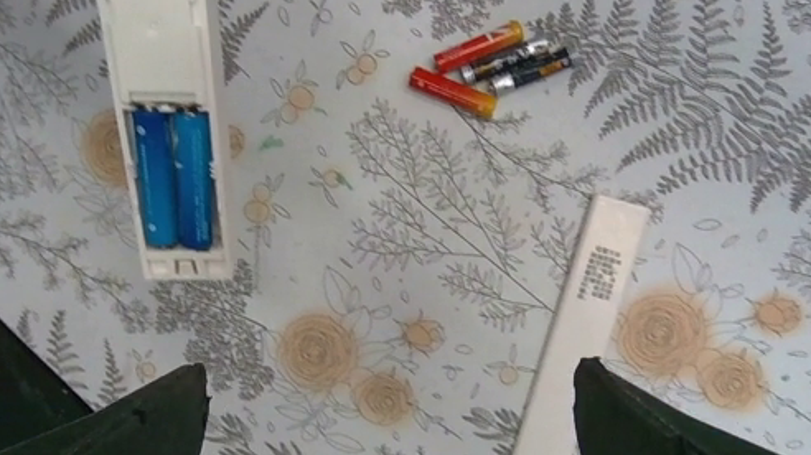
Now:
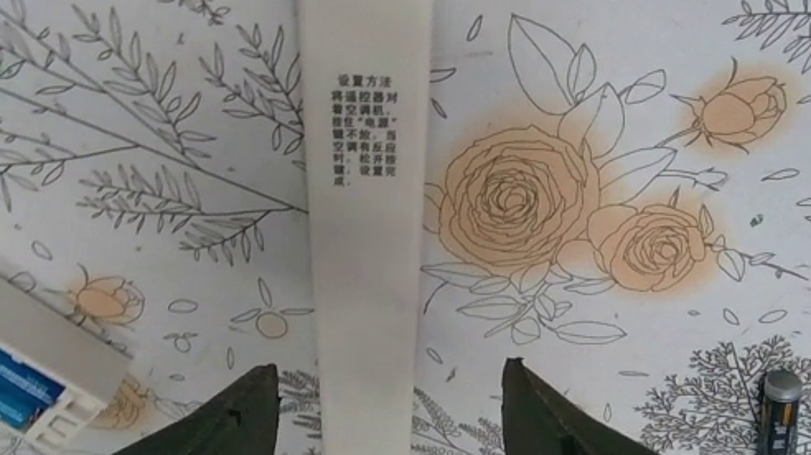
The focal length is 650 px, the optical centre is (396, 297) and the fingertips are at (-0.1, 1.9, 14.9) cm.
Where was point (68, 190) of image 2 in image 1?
[437, 268]
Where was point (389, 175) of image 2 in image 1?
[606, 299]
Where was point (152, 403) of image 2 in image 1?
[413, 410]
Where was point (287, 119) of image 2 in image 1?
[561, 262]
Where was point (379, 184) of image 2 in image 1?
[599, 303]
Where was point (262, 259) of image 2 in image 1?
[520, 333]
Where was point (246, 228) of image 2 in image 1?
[518, 312]
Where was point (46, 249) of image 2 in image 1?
[407, 296]
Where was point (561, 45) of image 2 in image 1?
[696, 261]
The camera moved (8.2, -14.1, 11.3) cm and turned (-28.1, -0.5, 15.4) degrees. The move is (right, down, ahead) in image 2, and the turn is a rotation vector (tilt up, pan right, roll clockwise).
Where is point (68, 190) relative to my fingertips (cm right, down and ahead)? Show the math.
Same point in image 1: (437, 268)
Lens distortion: small
Without the rotation = (437, 268) rotated by (28.1, 0.5, -15.4) degrees = (391, -97)
Disparity in x = 391 - 68 = 323 px
Pixels from centre = 391 - 396 = -5 px
Depth = (focal length * move right - pixels from centre * move ahead) / disparity = (650 * 8.2 - (-5) * 11.3) / 323 = (5330 - (-56.5)) / 323 = 5386.5 / 323 = 16.7 cm
Right of the camera = (x - centre x) * depth / focal length = (68 - 396) * 16.7 / 650 = -8.4 cm
Down from the camera = (y - centre y) * depth / focal length = (190 - 297) * 16.7 / 650 = -2.7 cm
From the fingertips = (right, down, depth) - fingertips = (-8.4, -2.7, 16.7) - (-0.1, 1.9, 14.9) = (-8.3, -4.6, 1.8) cm
Would closing now pinch that exact spot? no
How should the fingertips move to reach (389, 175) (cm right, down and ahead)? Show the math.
Same point in image 1: (606, 299)
Lens distortion: small
Without the rotation = (606, 299) rotated by (28.1, 0.5, -15.4) degrees = (590, -115)
Disparity in y = -115 - 175 = -290 px
Pixels from centre = -115 - 297 = -412 px
Depth = (focal length * move down - pixels from centre * move ahead) / disparity = (650 * (-14.1) - (-412) * 11.3) / (-290) = (-9165 - (-4655.6)) / (-290) = -4509.4 / (-290) = 15.5 cm
Right of the camera = (x - centre x) * depth / focal length = (389 - 396) * 15.5 / 650 = -0.2 cm
Down from the camera = (y - centre y) * depth / focal length = (175 - 297) * 15.5 / 650 = -2.9 cm
From the fingertips = (right, down, depth) - fingertips = (-0.2, -2.9, 15.5) - (-0.1, 1.9, 14.9) = (-0.1, -4.8, 0.6) cm
Would closing now pinch that exact spot? no
